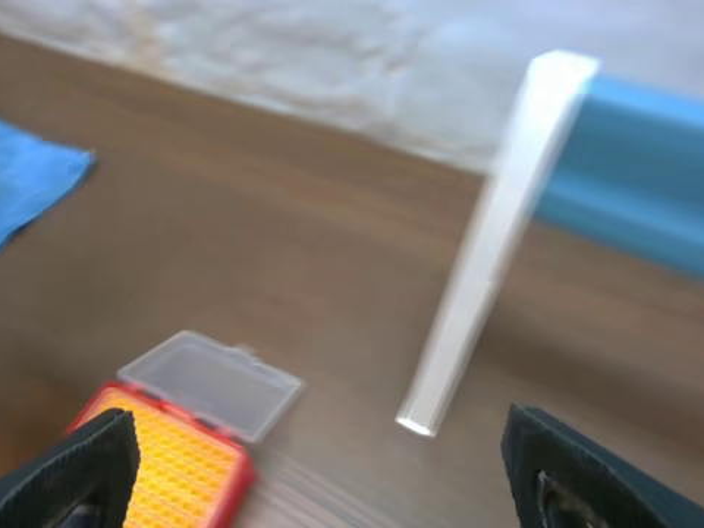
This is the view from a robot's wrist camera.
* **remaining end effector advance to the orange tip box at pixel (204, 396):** 234 millimeters
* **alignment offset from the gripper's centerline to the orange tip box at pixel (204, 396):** left by 105 millimeters; down by 217 millimeters
